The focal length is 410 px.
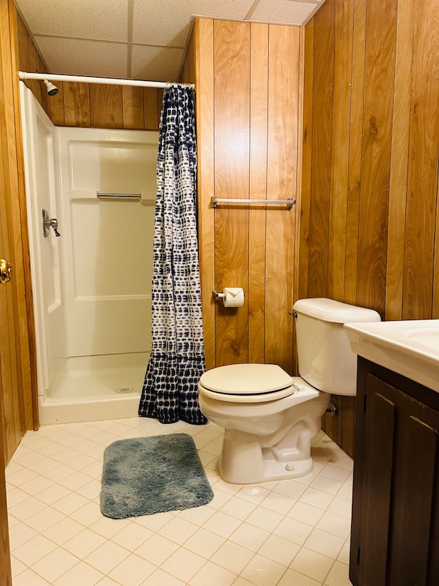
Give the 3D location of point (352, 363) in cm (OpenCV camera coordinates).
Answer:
(54, 29, 167)

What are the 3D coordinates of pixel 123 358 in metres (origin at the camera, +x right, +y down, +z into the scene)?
(-0.73, 0.50, 3.11)

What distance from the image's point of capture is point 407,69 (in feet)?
4.80

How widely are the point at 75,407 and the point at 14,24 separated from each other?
197cm

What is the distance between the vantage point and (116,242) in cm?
308

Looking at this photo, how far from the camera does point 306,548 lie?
54.4 inches

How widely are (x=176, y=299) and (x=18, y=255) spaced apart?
2.77ft

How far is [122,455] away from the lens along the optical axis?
1956 mm

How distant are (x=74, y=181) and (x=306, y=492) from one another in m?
2.49

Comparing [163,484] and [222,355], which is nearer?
[163,484]

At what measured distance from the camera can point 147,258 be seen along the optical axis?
3135 mm

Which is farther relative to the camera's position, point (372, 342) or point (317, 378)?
point (317, 378)

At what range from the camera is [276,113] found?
2268 mm

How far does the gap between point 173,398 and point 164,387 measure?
0.08 m

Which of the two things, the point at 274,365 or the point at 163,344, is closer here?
the point at 274,365

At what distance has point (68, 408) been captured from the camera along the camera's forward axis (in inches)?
90.7

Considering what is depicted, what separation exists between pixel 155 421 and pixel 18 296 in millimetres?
1008

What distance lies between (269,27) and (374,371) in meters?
2.01

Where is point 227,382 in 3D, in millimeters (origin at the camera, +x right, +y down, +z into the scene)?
(33, 372, 1707)

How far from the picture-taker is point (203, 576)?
127cm

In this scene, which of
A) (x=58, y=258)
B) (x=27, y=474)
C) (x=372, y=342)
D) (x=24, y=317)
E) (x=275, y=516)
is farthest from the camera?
(x=58, y=258)

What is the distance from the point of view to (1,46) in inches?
76.7

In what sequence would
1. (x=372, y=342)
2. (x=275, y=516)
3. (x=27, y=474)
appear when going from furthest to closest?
(x=27, y=474)
(x=275, y=516)
(x=372, y=342)
